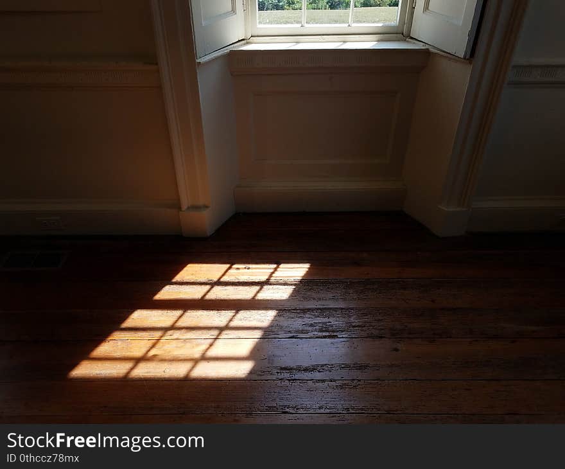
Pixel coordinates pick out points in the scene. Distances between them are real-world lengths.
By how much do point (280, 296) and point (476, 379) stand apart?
87cm

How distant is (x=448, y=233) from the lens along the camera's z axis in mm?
2289

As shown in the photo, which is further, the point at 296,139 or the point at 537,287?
the point at 296,139

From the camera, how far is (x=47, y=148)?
2.07 m

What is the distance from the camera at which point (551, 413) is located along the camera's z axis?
4.46 feet

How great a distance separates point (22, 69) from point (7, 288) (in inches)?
41.5

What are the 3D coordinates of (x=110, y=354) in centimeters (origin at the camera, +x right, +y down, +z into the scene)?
(-69, 48, 157)

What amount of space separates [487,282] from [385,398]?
92 centimetres

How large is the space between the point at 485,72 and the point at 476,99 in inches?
4.8

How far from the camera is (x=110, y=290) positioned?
1.89 m

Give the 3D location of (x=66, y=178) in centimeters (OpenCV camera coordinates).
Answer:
(-119, -31, 215)

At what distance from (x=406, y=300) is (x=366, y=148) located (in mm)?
1010

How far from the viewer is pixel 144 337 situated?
164cm

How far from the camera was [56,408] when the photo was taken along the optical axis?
1370mm

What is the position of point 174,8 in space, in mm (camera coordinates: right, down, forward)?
(-459, -966, 1663)

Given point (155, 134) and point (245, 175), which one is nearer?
point (155, 134)

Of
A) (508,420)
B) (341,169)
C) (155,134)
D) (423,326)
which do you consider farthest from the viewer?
(341,169)

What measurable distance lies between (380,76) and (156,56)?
118 cm

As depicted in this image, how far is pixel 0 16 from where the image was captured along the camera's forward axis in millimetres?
1755

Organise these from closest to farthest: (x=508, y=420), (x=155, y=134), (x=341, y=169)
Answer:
(x=508, y=420)
(x=155, y=134)
(x=341, y=169)

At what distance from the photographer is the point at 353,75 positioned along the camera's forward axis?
84.5 inches

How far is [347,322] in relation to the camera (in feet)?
5.60
